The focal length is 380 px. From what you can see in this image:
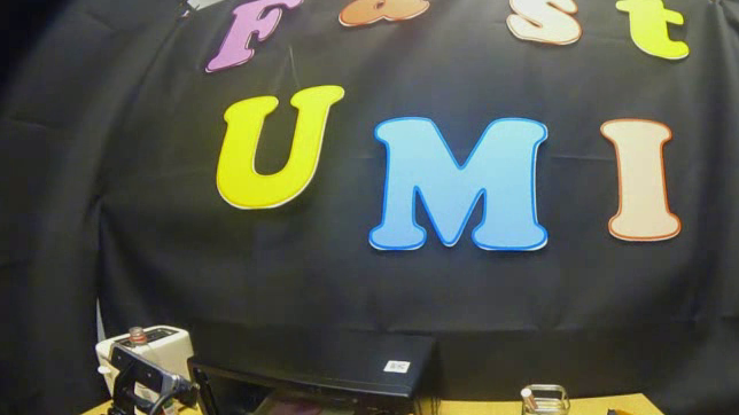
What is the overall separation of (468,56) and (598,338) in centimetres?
71.9

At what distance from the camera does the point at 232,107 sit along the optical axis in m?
0.872

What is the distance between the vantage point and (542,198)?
0.620 metres

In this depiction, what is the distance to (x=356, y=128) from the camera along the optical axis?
0.754 metres

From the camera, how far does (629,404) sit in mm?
471

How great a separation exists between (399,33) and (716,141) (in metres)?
0.781

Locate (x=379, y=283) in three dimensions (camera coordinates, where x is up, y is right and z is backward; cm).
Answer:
(-16.0, 1.5, -68.2)

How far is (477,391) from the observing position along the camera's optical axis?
597 mm

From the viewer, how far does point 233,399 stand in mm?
477

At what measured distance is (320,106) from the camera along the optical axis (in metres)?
0.793

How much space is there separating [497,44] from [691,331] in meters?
0.832

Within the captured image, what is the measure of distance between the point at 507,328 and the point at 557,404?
192 mm

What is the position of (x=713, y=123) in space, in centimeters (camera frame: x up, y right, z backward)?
(27.0, 72.6, -54.2)

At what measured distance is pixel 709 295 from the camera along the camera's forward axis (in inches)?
18.95

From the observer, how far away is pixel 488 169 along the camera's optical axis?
2.149 ft

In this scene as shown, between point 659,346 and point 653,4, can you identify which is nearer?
point 659,346

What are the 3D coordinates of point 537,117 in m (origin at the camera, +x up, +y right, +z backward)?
(0.213, 0.312, -0.653)

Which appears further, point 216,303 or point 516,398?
point 216,303

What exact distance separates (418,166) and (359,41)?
0.409 m

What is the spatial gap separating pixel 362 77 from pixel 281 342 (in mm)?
612

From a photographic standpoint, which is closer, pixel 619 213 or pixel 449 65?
pixel 619 213
